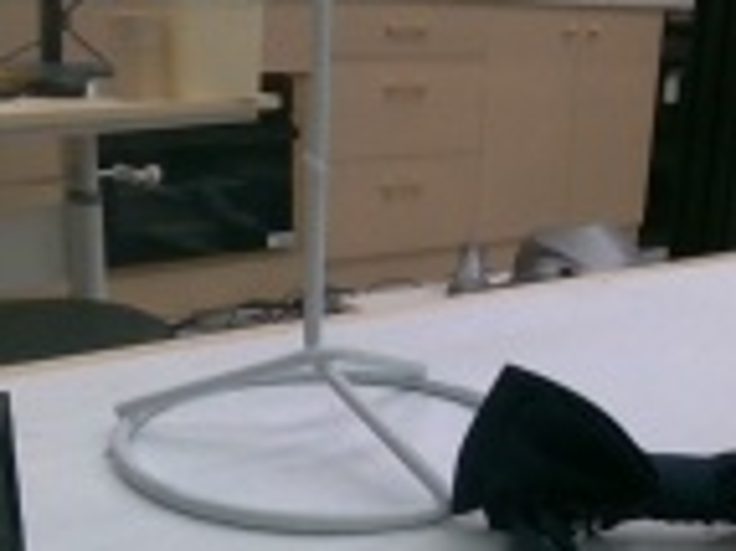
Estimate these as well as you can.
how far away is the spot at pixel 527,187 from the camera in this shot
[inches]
around 135.0 inches
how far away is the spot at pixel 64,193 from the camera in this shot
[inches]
around 80.1 inches
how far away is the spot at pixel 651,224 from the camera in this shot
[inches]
around 148.1 inches
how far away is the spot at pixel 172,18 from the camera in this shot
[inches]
around 64.8 inches
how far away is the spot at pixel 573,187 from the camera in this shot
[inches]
around 139.3 inches
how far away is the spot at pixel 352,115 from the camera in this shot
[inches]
around 118.1 inches
